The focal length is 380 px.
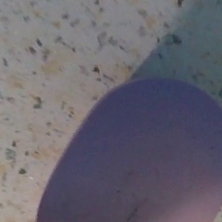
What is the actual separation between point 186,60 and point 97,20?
29mm

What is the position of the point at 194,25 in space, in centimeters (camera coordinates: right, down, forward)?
(2.5, -2.6, 11.5)

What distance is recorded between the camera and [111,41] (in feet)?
0.374

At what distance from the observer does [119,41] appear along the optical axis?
11.4 cm

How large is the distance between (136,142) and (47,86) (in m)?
0.035

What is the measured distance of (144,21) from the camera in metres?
0.114

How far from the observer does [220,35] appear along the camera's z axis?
11.5cm

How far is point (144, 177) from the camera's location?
9.7 centimetres

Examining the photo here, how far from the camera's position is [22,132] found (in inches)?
4.52

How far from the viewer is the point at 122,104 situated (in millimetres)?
95

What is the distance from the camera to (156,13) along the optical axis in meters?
0.114

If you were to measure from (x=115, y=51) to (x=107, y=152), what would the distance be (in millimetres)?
34

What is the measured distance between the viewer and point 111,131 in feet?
0.312

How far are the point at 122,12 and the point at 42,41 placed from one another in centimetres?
2.6

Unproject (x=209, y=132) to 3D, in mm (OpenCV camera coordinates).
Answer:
(25, 5, 98)

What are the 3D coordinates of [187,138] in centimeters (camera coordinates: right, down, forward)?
(1.9, 0.7, 9.7)

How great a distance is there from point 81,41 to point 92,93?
0.63 inches
